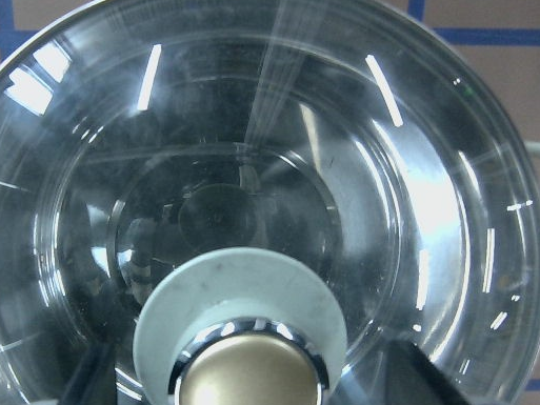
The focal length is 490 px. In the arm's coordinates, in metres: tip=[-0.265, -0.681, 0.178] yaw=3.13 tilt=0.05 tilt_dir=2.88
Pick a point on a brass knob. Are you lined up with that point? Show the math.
Brass knob: at (255, 395)
Where the gripper would land: (250, 360)
Offset right in the image ~ 0.000 m
Offset up in the image ~ 0.001 m
Image right, in the arm's axes = (cos(yaw), sin(yaw)) = (cos(3.13), sin(3.13)) = (-1.000, 0.012)
Image up, in the arm's axes = (-sin(yaw), cos(yaw)) = (-0.012, -1.000)
Move = offset right * image right + offset up * image up = 0.000 * (-1.000, 0.012) + 0.001 * (-0.012, -1.000) = (0.000, -0.001) m
Goal = tip + move = (-0.265, -0.681) + (0.000, -0.001) = (-0.265, -0.682) m
Distance to move = sqrt(0.000**2 + (-0.001)**2) = 0.001 m
Lined up (within 0.02 m)? 0.001 < 0.02, so yes
